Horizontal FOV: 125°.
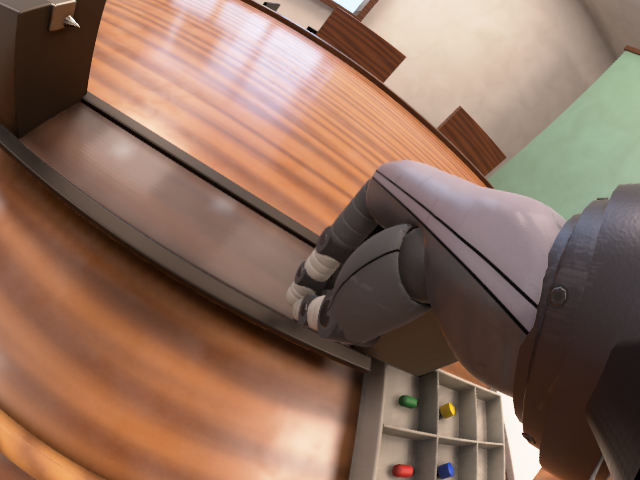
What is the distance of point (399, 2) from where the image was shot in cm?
256.0

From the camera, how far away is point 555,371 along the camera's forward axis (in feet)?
0.10

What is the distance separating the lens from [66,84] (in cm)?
14.5

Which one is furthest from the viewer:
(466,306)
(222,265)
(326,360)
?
(326,360)

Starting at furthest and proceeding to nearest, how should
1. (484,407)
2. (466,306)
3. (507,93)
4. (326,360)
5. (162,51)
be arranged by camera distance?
(507,93) → (162,51) → (484,407) → (326,360) → (466,306)

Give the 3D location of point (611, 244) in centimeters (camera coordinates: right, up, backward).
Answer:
(4.2, -0.1, -2.8)

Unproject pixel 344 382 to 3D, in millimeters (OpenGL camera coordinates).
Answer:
(20, -117, -221)

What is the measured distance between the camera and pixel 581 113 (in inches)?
67.30

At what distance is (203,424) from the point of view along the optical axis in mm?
145

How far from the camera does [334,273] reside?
16.9 centimetres

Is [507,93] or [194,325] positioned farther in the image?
[507,93]

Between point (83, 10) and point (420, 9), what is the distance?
3795 mm

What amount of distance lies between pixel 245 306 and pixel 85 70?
233 millimetres

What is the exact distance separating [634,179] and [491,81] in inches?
96.98

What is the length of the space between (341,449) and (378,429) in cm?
3.3

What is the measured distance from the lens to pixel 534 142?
7.183ft

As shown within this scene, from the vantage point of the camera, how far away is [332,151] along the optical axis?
0.43m

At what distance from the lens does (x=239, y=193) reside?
0.735ft

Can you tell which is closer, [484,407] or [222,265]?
[222,265]

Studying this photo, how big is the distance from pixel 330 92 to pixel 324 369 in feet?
1.94

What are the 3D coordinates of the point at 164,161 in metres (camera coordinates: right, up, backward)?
(-0.122, 0.062, -0.202)

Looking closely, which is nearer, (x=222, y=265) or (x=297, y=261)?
(x=222, y=265)

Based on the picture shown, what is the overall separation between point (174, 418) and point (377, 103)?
87.9cm
